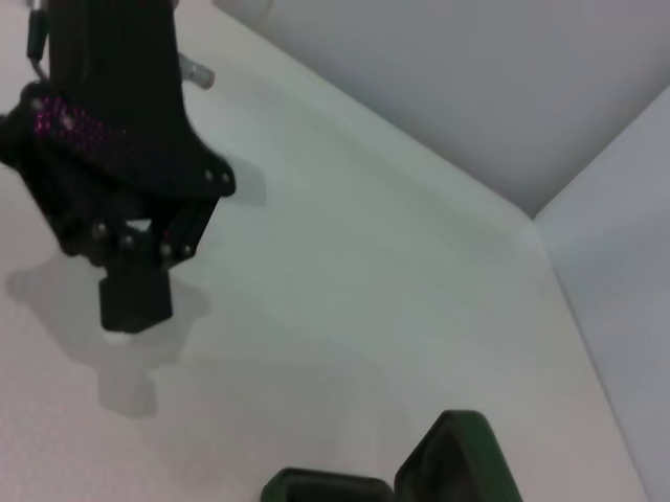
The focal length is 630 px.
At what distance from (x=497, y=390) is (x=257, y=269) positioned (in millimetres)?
224

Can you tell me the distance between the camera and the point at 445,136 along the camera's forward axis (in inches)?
30.19

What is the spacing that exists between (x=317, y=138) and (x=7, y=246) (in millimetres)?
351

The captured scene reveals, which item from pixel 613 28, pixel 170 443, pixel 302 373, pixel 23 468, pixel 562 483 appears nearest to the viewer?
pixel 23 468

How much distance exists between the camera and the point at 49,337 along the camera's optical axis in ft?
0.978

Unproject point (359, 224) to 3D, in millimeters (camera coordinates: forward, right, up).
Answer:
(551, 16, 25)

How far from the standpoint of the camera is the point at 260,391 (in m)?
0.353

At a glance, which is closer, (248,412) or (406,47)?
(248,412)

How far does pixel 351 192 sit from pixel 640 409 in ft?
1.060

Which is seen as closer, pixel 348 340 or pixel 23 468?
pixel 23 468

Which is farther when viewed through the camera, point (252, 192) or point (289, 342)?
point (252, 192)

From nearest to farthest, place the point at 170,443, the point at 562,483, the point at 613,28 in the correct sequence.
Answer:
the point at 170,443, the point at 562,483, the point at 613,28

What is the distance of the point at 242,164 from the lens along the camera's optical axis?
497 mm

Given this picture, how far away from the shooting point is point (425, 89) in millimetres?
735

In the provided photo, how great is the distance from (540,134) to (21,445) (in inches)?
25.92

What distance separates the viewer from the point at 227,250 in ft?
1.364

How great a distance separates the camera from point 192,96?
516 millimetres

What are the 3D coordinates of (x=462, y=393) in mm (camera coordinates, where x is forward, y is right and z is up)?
(474, 90, -105)

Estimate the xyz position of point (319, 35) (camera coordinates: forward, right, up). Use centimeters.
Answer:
(70.8, -2.4, 24.2)

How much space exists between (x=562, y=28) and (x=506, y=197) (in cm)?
23.6

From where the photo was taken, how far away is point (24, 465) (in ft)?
0.816

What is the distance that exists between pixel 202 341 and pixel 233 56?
349mm

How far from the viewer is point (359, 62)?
72.3cm
